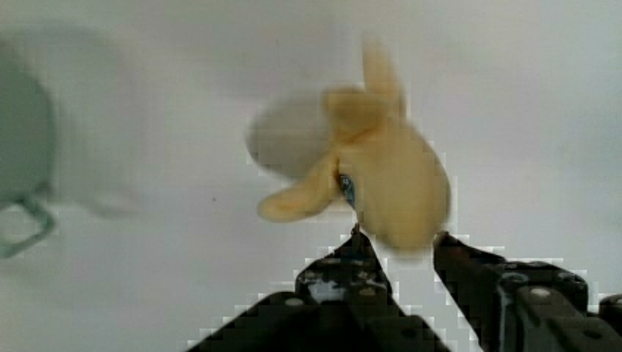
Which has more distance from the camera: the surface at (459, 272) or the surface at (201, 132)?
The surface at (201, 132)
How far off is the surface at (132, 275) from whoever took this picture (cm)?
Approx. 30.8 cm
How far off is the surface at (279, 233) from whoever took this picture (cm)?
Approx. 30.8 cm
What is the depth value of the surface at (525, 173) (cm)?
Approx. 31.3 cm
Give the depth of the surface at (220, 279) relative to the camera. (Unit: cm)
Approx. 30.7 cm
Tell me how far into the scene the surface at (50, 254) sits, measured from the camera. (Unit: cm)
Approx. 30.7 cm
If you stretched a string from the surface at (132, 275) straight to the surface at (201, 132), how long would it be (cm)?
Approx. 10.7 cm
